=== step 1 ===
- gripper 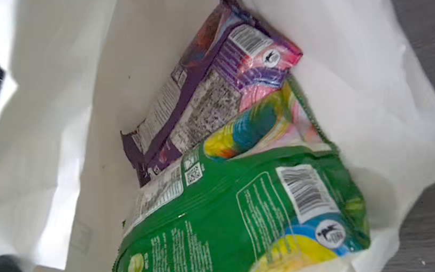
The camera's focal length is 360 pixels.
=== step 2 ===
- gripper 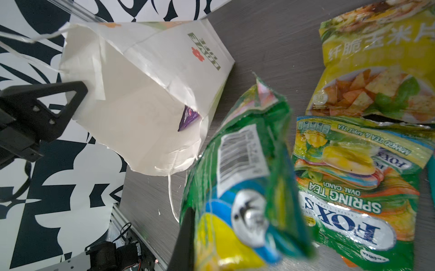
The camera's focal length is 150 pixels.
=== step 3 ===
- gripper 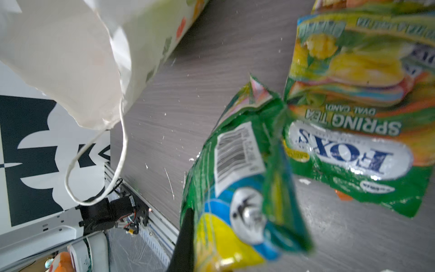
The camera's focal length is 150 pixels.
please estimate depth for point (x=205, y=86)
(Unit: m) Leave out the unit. 0.294
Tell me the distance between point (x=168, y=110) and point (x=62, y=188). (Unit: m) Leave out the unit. 0.617
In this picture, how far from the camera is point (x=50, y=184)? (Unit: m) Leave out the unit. 0.596
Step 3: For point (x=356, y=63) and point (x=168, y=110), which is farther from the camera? point (x=168, y=110)
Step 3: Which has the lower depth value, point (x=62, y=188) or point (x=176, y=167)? point (x=176, y=167)
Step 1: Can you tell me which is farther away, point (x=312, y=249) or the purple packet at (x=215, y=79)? purple packet at (x=215, y=79)
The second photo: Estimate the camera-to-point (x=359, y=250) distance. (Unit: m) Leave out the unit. 0.176
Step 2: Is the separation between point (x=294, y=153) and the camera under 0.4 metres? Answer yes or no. Yes
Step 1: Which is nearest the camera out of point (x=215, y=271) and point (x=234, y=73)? point (x=215, y=271)
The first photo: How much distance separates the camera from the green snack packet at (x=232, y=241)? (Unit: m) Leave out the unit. 0.174
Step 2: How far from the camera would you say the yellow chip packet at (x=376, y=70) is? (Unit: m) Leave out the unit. 0.179
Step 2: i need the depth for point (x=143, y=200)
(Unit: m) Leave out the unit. 0.562
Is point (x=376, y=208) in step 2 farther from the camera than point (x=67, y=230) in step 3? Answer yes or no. No
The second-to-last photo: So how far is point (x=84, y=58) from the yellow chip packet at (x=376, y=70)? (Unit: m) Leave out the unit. 0.371
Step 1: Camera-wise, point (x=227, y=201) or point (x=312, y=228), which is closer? point (x=312, y=228)
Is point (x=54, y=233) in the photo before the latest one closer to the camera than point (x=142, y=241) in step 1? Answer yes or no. No
